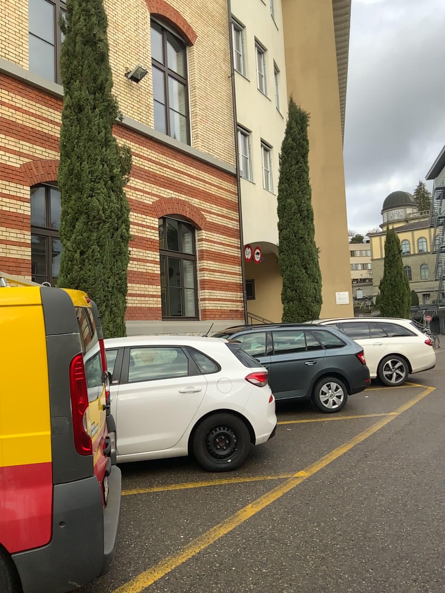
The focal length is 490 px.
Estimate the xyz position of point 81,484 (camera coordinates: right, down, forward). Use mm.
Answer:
(-740, 1024, 2600)

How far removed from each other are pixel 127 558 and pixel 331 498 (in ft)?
6.06

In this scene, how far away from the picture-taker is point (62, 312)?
2.66 metres

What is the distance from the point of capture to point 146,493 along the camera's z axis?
4.68m

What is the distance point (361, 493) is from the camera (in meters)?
4.32

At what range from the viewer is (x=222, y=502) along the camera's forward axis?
4.32 meters

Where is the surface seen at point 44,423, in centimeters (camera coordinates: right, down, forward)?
(-92, 70, 256)

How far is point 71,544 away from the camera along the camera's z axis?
101 inches

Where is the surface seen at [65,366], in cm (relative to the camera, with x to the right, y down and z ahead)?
(-84, 41, 263)

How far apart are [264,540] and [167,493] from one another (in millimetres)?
1369

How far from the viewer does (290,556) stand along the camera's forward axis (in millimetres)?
3316

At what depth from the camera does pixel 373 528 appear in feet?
12.1

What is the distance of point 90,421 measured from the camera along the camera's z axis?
2.78 metres

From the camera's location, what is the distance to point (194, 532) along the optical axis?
3.69m
